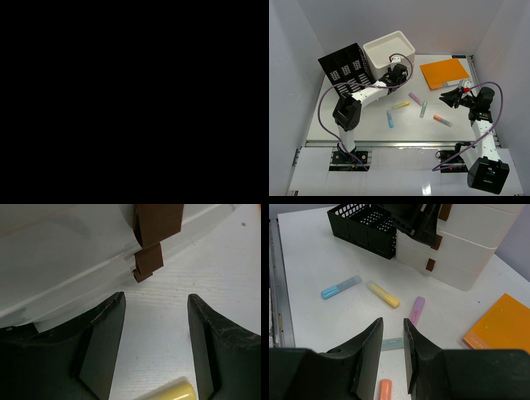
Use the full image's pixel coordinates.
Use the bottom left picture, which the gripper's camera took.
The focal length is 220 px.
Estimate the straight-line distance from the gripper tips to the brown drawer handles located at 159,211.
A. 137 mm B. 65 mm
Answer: B.
